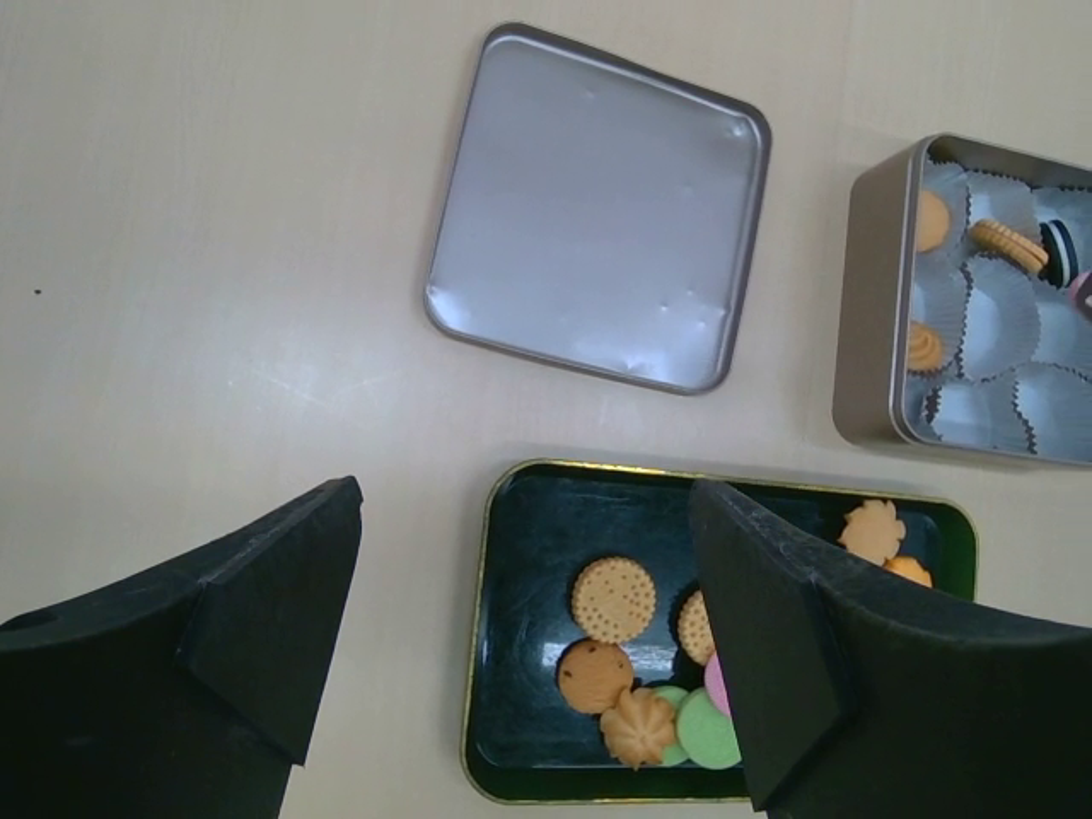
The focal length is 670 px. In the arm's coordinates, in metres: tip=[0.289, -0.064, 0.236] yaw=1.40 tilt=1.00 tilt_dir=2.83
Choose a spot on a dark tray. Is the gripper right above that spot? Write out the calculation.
Dark tray: at (558, 516)
Spot straight below the gripper: (449, 487)
Error right in the picture ≈ 0.062 m
Error up in the picture ≈ -0.016 m
Picture right, in the arm's axes = (cos(yaw), sin(yaw)) = (cos(1.40), sin(1.40)) = (0.170, 0.985)
Picture up, in the arm's axes = (-sin(yaw), cos(yaw)) = (-0.985, 0.170)
Move = error right × picture right + error up × picture up = 0.062 × (0.170, 0.985) + (-0.016) × (-0.985, 0.170) = (0.026, 0.058) m
Goal = tip + move = (0.289, -0.064) + (0.026, 0.058) = (0.315, -0.006) m
Distance to move = √(0.026² + 0.058²) = 0.064 m
Lined up (within 0.02 m)? 0.064 ≥ 0.02, so no
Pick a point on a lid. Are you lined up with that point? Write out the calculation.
Lid: at (601, 222)
Spot straight below the gripper: (449, 487)
Error right in the picture ≈ 0.086 m
Error up in the picture ≈ 0.154 m
Picture right, in the arm's axes = (cos(yaw), sin(yaw)) = (cos(1.40), sin(1.40)) = (0.170, 0.985)
Picture up, in the arm's axes = (-sin(yaw), cos(yaw)) = (-0.985, 0.170)
Move = error right × picture right + error up × picture up = 0.086 × (0.170, 0.985) + 0.154 × (-0.985, 0.170) = (-0.137, 0.111) m
Goal = tip + move = (0.289, -0.064) + (-0.137, 0.111) = (0.152, 0.047) m
Distance to move = √((-0.137)² + 0.111²) = 0.176 m
Lined up (within 0.02 m)? 0.176 ≥ 0.02, so no
